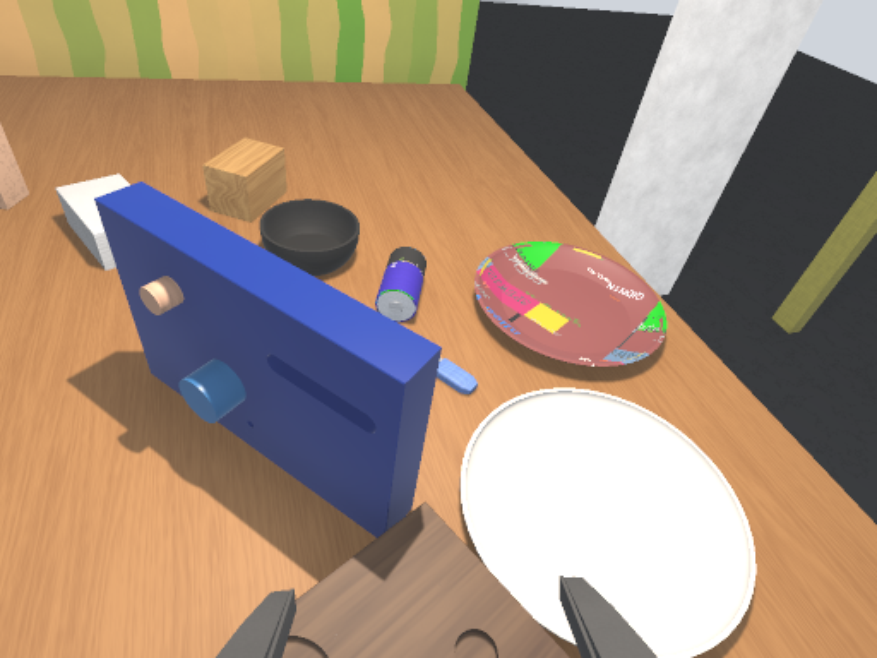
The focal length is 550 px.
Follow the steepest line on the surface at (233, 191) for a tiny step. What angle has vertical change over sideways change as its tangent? 90°
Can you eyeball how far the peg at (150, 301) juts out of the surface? 0.013 m
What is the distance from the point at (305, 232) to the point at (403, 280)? 0.135 m
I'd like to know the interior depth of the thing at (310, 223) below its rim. 0.029 m
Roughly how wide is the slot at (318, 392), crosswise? 0.012 m
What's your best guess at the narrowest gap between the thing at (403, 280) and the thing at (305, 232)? 0.030 m
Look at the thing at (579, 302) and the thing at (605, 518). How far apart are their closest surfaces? 0.021 m
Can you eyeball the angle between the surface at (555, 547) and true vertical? 90°
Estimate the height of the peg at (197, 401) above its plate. 0.020 m
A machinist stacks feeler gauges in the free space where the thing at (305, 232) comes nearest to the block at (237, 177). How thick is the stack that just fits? 0.035 m
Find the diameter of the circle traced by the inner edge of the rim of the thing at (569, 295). 0.158 m
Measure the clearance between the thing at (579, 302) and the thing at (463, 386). 0.046 m
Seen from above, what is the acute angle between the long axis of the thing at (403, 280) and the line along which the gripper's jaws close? 81°
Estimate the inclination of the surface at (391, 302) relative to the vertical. 2°
